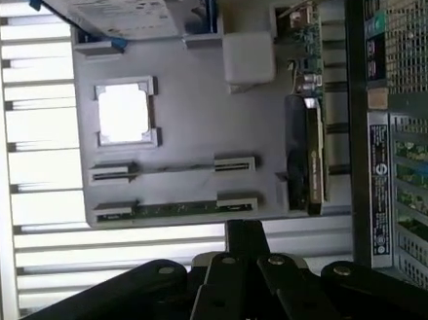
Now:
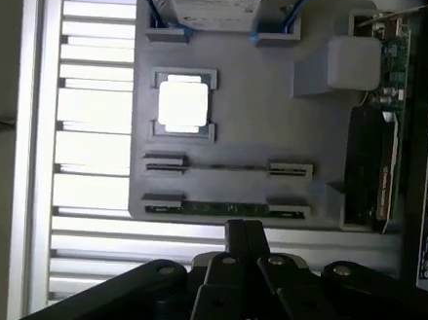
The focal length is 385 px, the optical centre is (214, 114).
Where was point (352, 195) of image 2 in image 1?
[292, 182]
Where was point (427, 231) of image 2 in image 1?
[376, 208]
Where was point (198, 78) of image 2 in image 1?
[135, 86]
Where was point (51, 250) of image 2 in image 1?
[17, 268]
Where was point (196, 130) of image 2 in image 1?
[139, 137]
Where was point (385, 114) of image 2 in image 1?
[308, 100]
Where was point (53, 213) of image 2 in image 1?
[14, 232]
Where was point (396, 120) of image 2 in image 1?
[318, 105]
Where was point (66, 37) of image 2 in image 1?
[8, 61]
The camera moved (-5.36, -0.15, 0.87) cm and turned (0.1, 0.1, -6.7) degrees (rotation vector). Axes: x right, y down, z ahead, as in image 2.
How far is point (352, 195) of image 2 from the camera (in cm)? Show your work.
Match in image 1: (292, 182)
Lens distortion: small
Corrected for the turn = (292, 182) rotated by (-0.1, -0.1, 6.7) degrees = (283, 191)
Disparity in x = 283 - 352 = -69 px
Pixels from centre = 283 - 214 = 69 px
Depth = (focal length * move right - pixels from centre * move ahead) / disparity = (385 * (-5.36) - 69 * 0.87) / (-69) = (-2063.6 - 60.03) / (-69) = -2123.63 / (-69) = 30.8 cm
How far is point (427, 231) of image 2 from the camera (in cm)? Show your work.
Match in image 1: (376, 208)
Lens distortion: small
Corrected for the turn = (376, 208) rotated by (-0.1, -0.1, 6.7) degrees = (363, 227)
Disparity in x = 363 - 427 = -64 px
Pixels from centre = 363 - 214 = 149 px
Depth = (focal length * move right - pixels from centre * move ahead) / disparity = (385 * (-5.36) - 149 * 0.87) / (-64) = (-2063.6 - 129.63) / (-64) = -2193.23 / (-64) = 34.3 cm
